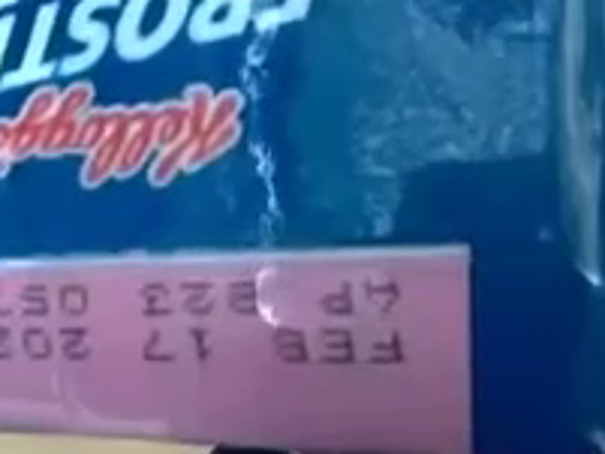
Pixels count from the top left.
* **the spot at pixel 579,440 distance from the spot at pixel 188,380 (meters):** 0.025
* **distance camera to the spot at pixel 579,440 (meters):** 0.060
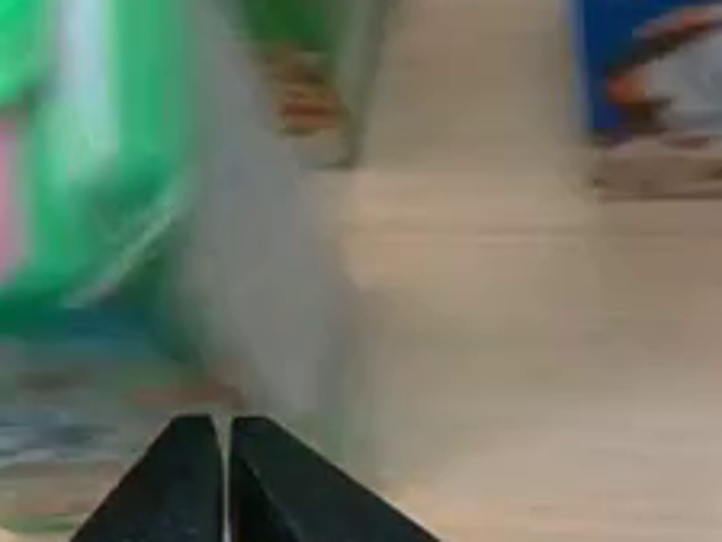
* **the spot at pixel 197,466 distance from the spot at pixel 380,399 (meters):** 0.103
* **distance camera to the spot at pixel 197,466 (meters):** 0.090
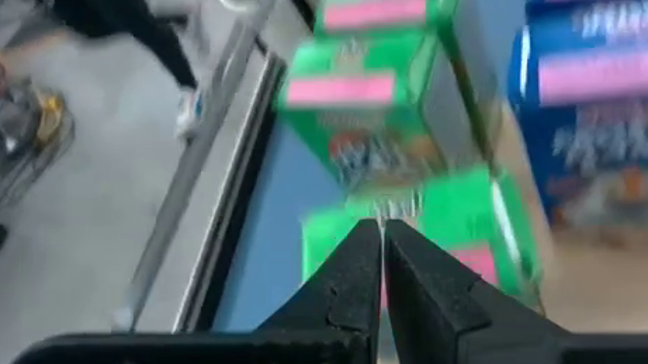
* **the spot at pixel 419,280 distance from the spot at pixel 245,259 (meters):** 0.324
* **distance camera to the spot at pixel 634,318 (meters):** 0.207
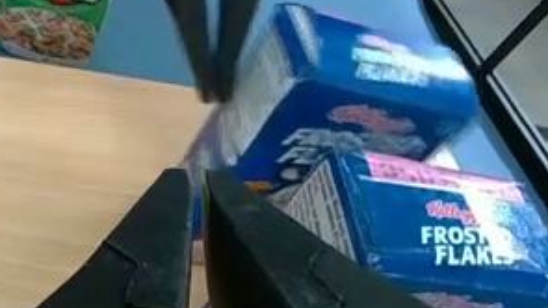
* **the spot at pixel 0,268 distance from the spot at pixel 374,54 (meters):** 0.166
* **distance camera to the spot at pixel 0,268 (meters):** 0.236
